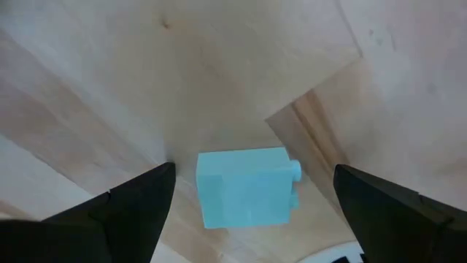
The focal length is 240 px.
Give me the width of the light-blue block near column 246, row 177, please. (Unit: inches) 1.5 in
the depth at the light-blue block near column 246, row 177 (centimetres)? 9.5 cm
